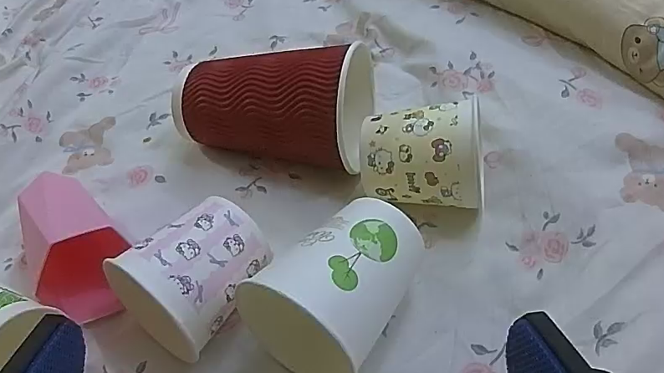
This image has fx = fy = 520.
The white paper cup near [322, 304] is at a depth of 20.9cm.
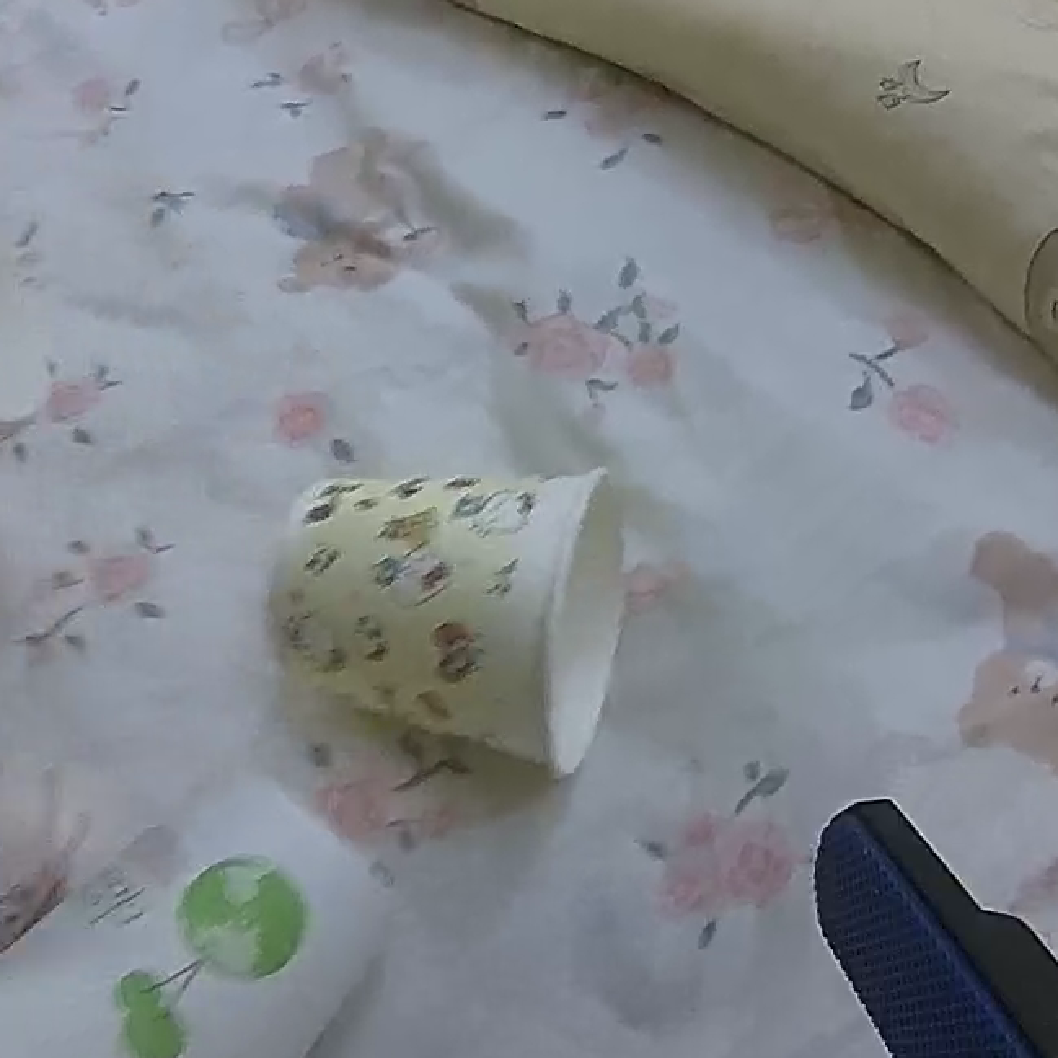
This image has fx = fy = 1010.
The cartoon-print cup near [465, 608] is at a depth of 20.5cm.
